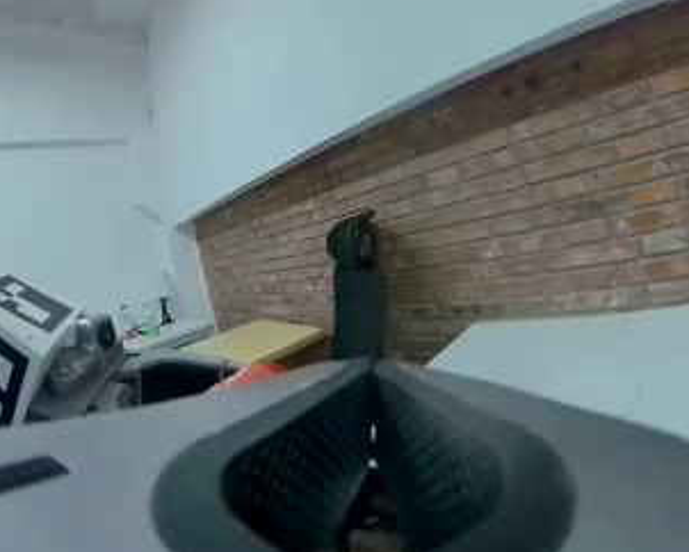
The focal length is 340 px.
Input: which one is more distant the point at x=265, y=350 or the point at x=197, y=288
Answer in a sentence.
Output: In terms of distance to the camera, between the point at x=265, y=350 and the point at x=197, y=288 the larger belongs to the point at x=197, y=288.
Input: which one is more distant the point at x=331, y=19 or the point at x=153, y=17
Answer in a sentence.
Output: In terms of distance to the camera, between the point at x=331, y=19 and the point at x=153, y=17 the larger belongs to the point at x=153, y=17.
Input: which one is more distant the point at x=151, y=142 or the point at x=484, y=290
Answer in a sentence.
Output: In terms of distance to the camera, between the point at x=151, y=142 and the point at x=484, y=290 the larger belongs to the point at x=151, y=142.
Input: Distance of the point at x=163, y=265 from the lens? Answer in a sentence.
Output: The camera sees the point at x=163, y=265 at a depth of 2.21 m.
